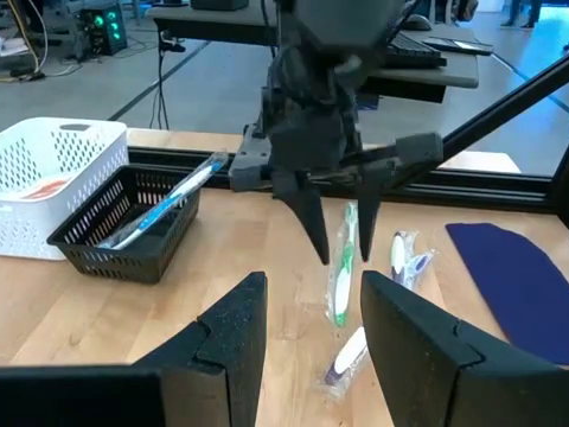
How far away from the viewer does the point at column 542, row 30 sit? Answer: About 4819 mm
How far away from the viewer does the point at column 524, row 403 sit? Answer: About 46 mm
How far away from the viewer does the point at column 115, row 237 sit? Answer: About 398 mm
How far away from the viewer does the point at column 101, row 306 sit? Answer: About 357 mm
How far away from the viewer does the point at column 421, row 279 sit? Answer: About 398 mm
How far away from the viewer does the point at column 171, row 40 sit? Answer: About 998 mm
